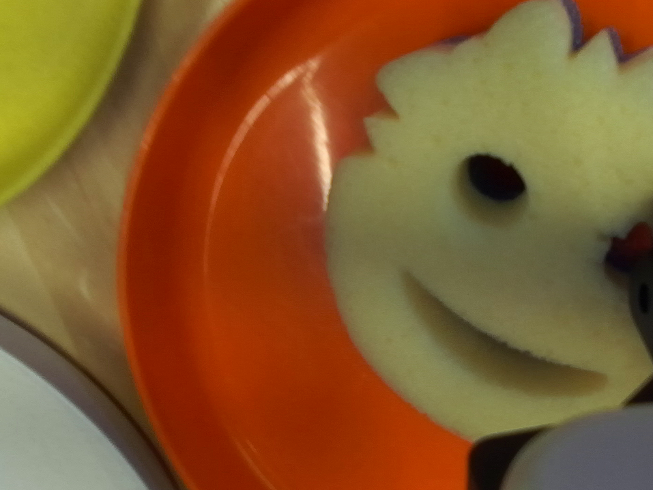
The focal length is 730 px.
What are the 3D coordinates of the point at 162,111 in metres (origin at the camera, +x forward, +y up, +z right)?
(0.191, 0.034, -0.041)

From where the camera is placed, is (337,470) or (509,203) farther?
(337,470)

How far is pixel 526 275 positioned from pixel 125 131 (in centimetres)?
12.8

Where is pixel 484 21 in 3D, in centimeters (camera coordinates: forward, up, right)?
(18.2, 5.7, 4.0)

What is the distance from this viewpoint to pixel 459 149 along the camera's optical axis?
157 millimetres

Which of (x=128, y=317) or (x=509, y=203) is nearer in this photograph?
(x=509, y=203)

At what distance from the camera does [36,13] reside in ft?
0.70

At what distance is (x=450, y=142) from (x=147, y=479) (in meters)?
0.16

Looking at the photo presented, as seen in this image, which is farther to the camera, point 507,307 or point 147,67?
point 147,67

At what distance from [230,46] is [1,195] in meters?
0.08

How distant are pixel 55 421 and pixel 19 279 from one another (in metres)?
0.06

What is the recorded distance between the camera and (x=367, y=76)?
19.6 centimetres

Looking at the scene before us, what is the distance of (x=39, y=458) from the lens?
286mm

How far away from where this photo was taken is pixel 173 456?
0.785 ft

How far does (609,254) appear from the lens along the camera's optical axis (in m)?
0.15

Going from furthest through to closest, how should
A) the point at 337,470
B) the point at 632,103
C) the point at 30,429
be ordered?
the point at 30,429, the point at 337,470, the point at 632,103

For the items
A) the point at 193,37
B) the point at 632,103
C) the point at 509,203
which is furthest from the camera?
the point at 193,37

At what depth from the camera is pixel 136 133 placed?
225 mm

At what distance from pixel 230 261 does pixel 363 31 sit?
0.08 m

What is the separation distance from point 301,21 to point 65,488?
0.20m

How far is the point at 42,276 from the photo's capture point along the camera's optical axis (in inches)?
10.07

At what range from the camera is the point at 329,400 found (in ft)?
0.79

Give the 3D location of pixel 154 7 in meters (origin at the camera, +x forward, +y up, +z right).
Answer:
(0.207, 0.065, -0.046)
